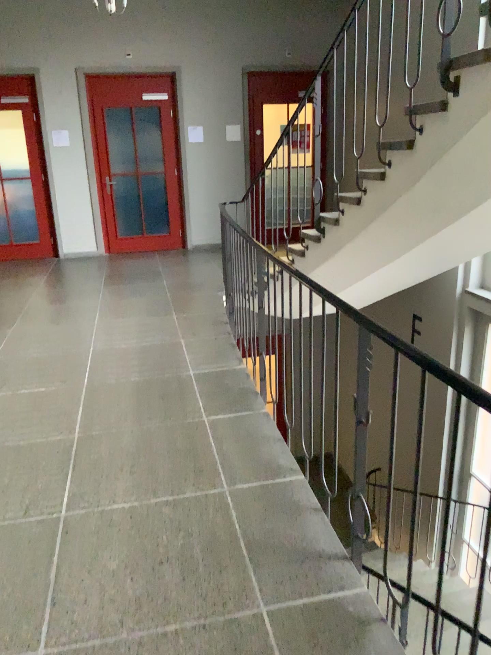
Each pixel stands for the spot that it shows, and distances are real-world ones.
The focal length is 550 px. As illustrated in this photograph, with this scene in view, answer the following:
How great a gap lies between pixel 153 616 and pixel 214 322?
312 centimetres

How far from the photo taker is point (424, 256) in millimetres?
3727

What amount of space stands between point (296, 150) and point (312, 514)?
2907 millimetres

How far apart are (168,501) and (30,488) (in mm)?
642

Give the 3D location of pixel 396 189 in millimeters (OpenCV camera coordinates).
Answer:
(829, -714, 2973)

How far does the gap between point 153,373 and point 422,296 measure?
2.39m

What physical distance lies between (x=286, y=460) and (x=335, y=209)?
181 cm

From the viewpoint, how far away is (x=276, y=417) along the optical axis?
2994 mm

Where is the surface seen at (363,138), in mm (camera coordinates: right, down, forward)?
(673, -1032, 3092)

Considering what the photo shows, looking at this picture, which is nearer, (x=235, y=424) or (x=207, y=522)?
(x=207, y=522)

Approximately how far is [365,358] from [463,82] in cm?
133

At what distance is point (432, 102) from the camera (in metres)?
2.54

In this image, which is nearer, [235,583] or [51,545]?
[235,583]

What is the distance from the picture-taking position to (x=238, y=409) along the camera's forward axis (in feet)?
10.3

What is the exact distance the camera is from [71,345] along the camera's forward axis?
4.25m

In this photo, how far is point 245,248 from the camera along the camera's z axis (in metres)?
3.36

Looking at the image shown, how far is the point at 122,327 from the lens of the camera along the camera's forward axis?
4.64 metres

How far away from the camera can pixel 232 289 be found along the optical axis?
3.52 m

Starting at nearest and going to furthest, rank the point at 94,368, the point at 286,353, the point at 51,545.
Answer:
1. the point at 51,545
2. the point at 286,353
3. the point at 94,368

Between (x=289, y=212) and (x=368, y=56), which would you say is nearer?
(x=368, y=56)

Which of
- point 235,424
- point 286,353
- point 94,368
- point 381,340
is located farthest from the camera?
point 94,368

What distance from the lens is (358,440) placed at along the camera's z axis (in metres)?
1.79

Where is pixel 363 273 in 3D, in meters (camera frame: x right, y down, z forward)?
(0.88, -0.35, 4.06)
